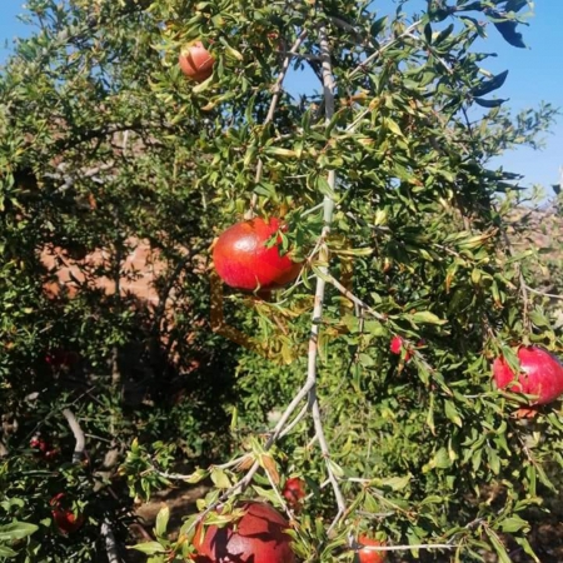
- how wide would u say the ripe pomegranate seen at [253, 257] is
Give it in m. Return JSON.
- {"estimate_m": 0.090}
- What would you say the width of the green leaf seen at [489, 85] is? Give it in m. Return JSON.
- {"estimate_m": 0.014}
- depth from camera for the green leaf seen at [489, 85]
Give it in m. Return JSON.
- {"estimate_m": 1.187}
